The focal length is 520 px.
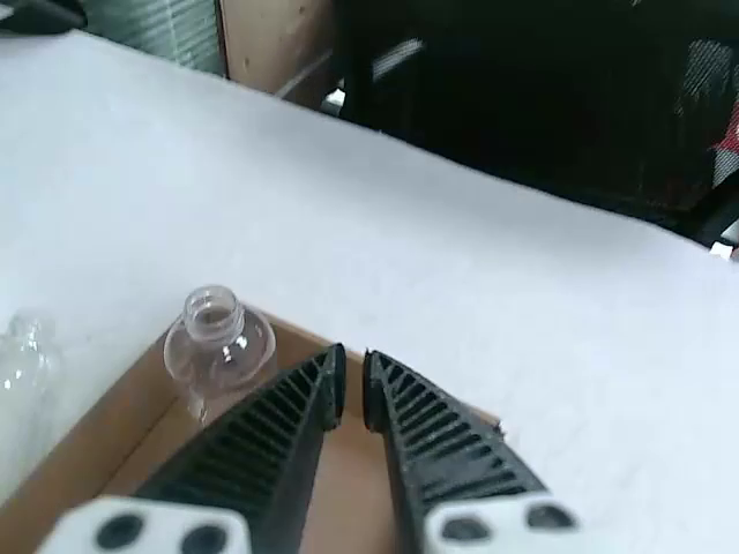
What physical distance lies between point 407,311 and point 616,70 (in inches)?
12.42

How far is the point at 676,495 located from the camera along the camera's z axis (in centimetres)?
27.3

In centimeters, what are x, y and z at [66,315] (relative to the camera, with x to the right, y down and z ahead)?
(-17.6, 2.1, 29.4)

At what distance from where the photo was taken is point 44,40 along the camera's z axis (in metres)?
0.469

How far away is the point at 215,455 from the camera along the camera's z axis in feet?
0.298

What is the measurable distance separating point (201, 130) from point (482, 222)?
0.233 m

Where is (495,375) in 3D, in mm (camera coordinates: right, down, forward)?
(69, 58, 307)

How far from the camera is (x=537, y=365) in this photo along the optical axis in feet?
1.034

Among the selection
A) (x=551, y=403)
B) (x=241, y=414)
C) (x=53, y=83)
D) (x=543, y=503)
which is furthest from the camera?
(x=53, y=83)

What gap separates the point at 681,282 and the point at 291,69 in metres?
1.416

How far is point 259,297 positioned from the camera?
12.60 inches

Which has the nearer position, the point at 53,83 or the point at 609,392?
the point at 609,392

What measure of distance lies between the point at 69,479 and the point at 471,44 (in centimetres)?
48.5

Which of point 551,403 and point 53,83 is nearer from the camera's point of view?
point 551,403

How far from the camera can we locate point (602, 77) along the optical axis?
47.9 cm

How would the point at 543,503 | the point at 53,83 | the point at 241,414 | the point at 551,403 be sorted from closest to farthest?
the point at 543,503 → the point at 241,414 → the point at 551,403 → the point at 53,83

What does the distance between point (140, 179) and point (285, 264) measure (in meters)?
0.128

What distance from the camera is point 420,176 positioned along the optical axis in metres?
0.416

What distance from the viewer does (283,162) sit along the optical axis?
0.406 meters

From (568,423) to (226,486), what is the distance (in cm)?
25.1

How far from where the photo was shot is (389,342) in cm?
31.2

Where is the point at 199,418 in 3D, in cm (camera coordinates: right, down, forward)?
(-9.2, 7.2, 26.6)

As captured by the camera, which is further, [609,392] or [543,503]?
[609,392]
